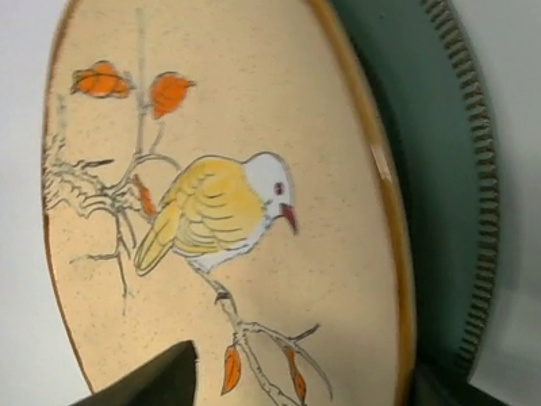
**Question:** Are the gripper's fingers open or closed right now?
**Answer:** The gripper is open, with its two dark fingertips spread apart.

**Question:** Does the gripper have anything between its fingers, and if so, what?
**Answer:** Part of the bird-painted dish

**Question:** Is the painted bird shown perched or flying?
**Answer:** Perched on a branch

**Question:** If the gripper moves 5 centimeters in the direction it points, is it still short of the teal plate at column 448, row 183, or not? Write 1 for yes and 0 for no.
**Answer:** 0

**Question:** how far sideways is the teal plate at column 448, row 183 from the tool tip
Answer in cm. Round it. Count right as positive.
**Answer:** +4

